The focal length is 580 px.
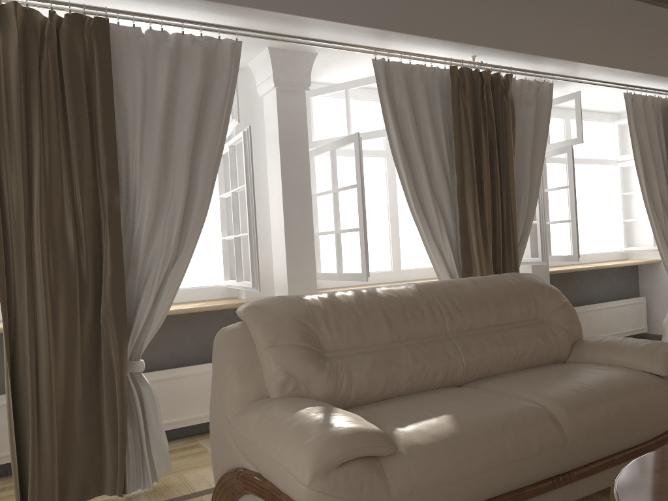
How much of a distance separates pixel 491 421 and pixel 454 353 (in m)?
0.56

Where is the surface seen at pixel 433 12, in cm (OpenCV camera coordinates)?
(59, -141, 343)

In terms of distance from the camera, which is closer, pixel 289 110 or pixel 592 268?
pixel 289 110

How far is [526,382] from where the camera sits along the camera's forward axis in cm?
244

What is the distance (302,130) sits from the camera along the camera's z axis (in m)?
3.58

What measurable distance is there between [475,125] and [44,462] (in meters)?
3.01

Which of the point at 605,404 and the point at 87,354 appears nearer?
the point at 605,404

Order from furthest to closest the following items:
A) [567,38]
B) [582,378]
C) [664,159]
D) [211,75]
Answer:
[664,159]
[567,38]
[211,75]
[582,378]

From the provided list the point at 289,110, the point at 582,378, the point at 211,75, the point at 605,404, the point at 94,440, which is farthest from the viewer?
the point at 289,110

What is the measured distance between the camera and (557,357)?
114 inches

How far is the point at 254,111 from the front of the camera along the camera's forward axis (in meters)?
3.82

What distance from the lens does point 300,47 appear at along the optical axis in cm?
344

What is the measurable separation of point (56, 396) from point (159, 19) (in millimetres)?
1775

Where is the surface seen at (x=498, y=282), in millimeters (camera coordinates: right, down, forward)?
(852, 167, 2994)

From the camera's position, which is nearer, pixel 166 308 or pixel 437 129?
pixel 166 308

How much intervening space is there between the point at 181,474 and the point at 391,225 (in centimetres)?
238

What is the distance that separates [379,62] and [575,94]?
2.03m

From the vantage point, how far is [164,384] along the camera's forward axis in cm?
337

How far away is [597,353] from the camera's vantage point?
9.23 feet

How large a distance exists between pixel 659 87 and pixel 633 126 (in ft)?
1.98

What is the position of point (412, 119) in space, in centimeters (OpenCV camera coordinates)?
(48, -80, 352)

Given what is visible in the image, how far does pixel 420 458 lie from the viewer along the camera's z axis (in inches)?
71.2

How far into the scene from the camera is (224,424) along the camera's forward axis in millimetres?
2207
